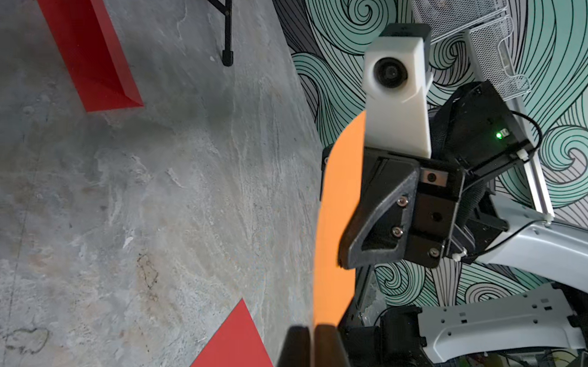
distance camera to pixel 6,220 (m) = 0.210
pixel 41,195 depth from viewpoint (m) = 0.230
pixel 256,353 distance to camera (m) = 0.372
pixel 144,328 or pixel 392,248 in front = pixel 392,248
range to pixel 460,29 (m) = 0.546
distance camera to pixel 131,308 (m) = 0.264
